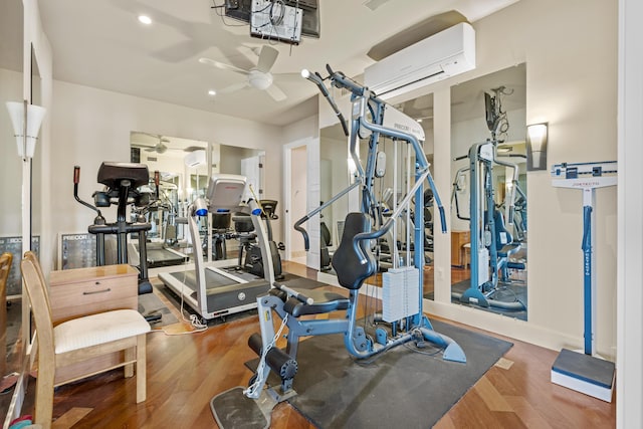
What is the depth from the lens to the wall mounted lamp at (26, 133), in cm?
203.7
